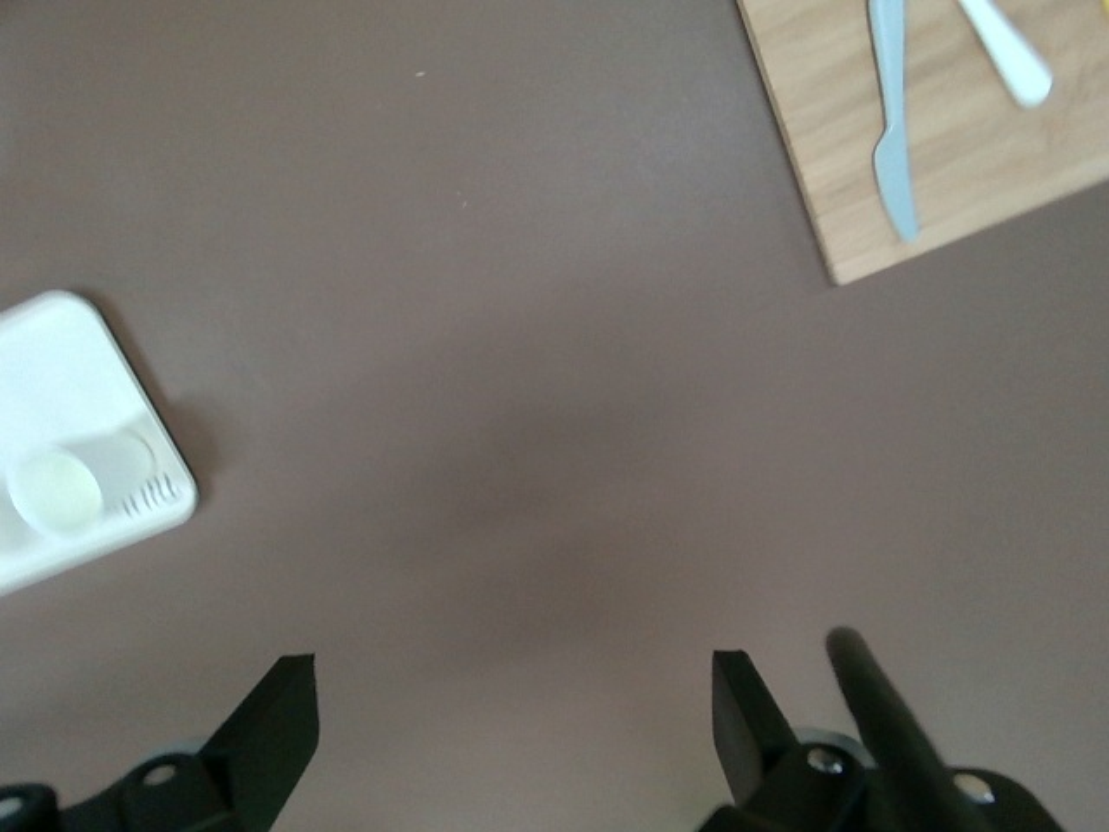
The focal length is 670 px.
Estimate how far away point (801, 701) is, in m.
0.619
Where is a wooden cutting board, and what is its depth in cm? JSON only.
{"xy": [992, 160], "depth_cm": 47.5}
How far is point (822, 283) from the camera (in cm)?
51.8
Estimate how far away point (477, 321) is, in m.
0.547
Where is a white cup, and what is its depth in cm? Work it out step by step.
Position in the image: (63, 486)
Edges: (73, 442), (91, 527)
Span in the image = sqrt((91 - 73)^2 + (527 - 442)^2) = 87 px
Real span: about 7.0 cm
Distance = focal length * real span / span in the image = 670 * 7.0 / 87 = 53.9 cm
